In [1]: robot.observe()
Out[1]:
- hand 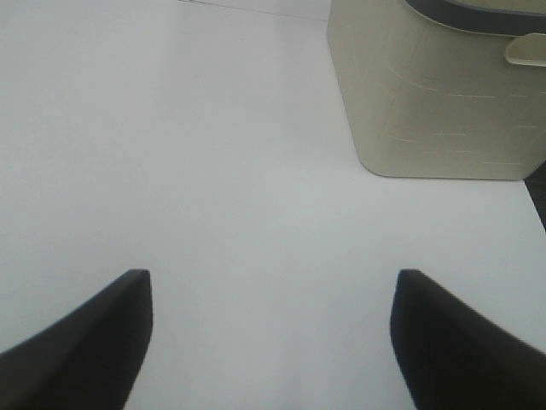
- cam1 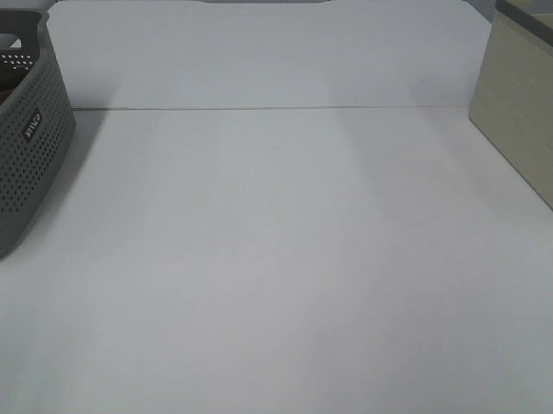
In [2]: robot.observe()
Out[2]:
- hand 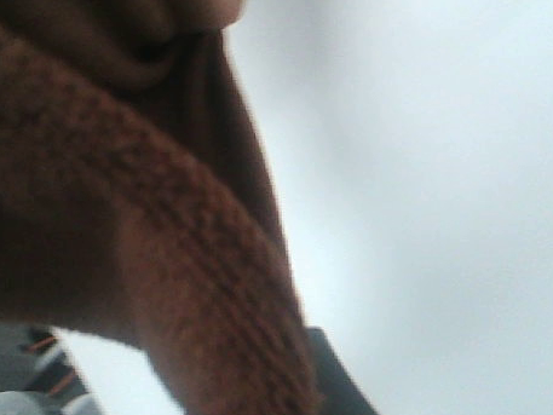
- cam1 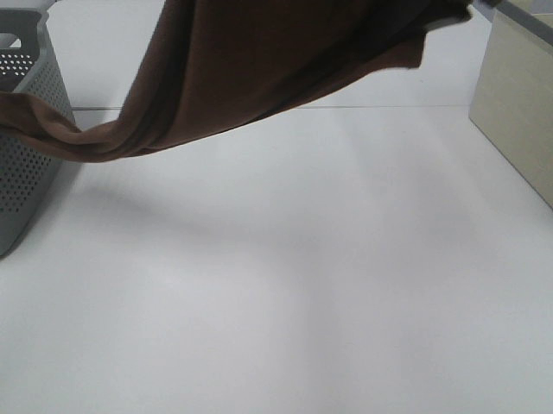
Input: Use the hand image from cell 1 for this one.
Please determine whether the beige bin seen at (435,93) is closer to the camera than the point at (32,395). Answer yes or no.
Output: No.
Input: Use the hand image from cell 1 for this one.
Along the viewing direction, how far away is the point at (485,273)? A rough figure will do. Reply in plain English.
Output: Approximately 41 cm.
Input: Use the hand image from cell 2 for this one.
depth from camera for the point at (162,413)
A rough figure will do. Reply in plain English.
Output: Around 45 cm.
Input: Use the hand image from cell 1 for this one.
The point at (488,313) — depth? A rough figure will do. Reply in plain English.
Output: It's about 38 cm away.
